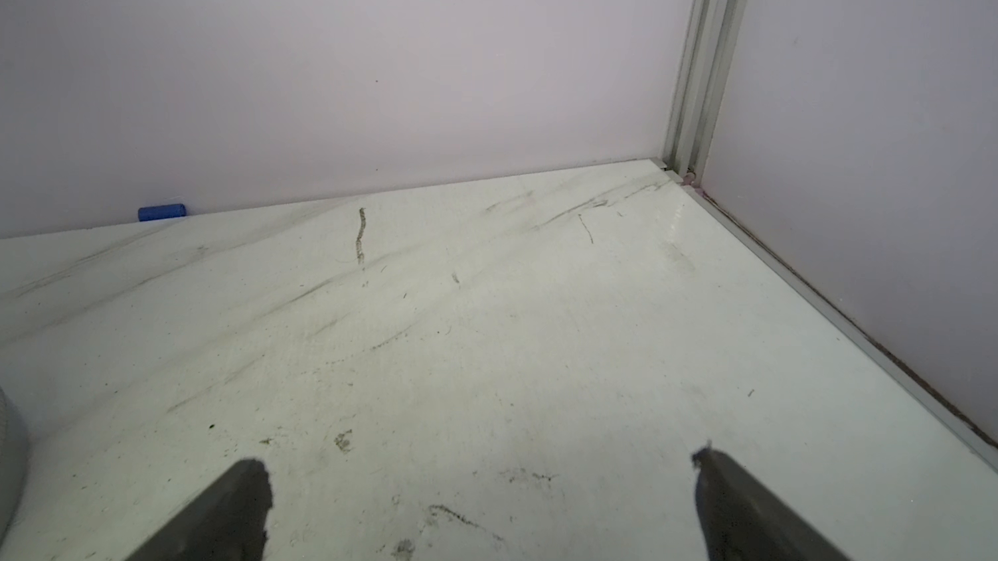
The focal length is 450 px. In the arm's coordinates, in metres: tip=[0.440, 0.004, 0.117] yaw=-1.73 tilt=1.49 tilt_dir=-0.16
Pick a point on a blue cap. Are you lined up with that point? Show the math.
Blue cap: pixel (161, 213)
Spot straight below the gripper: below the picture
Error right in the picture ≈ -0.278 m
Error up in the picture ≈ 0.291 m
Picture right, in the arm's axes = (cos(yaw), sin(yaw)) = (cos(-1.73), sin(-1.73)) = (-0.159, -0.987)
Picture up, in the arm's axes = (-sin(yaw), cos(yaw)) = (0.987, -0.159)
Move = error right * picture right + error up * picture up = -0.278 * (-0.159, -0.987) + 0.291 * (0.987, -0.159) = (0.331, 0.228) m
New position = tip + move = (0.440, 0.004) + (0.331, 0.228) = (0.771, 0.232) m
Length of the move = sqrt(0.331^2 + 0.228^2) = 0.402 m
Lined up (within 0.02 m)? 0.402 >= 0.02, so no
